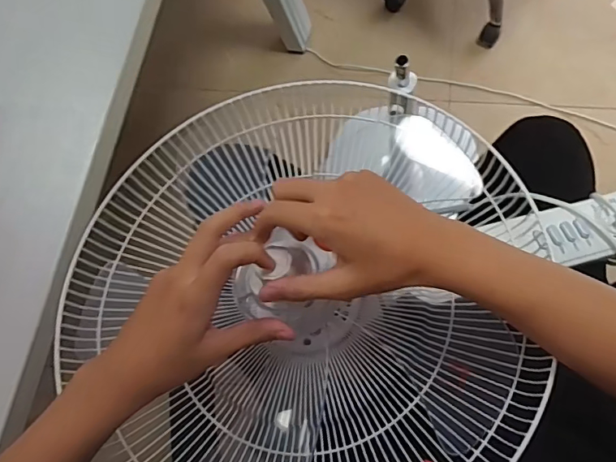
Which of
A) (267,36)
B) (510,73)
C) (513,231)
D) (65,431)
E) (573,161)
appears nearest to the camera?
(65,431)

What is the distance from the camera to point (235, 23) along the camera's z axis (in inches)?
58.98

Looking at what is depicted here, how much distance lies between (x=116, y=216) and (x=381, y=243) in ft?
1.030

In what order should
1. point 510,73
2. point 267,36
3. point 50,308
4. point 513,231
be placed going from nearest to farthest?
point 513,231
point 50,308
point 510,73
point 267,36

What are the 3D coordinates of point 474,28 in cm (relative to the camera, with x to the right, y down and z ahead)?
(49.6, -59.7, 138.3)

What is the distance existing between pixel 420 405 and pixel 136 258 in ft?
1.096

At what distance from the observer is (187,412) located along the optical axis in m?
0.538

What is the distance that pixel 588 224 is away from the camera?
514mm

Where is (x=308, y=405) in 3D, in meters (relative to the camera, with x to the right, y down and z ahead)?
(0.002, 0.161, 0.435)

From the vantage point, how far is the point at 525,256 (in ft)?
1.072

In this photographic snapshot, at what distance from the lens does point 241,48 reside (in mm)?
1528

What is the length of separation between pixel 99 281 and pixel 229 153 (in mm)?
189

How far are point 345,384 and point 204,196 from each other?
270 millimetres

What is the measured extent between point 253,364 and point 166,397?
0.154m

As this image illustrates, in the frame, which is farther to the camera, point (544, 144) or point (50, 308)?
point (544, 144)

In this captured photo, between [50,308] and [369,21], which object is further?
[369,21]

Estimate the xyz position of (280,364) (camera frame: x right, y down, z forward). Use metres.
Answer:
(-0.025, 0.127, 0.455)

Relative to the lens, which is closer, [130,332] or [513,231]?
[130,332]

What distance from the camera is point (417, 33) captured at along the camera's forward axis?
1431mm

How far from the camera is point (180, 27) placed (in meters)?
1.509

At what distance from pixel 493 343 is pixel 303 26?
1264 mm

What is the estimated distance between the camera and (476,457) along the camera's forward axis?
358mm

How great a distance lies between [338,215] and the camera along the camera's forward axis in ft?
1.047
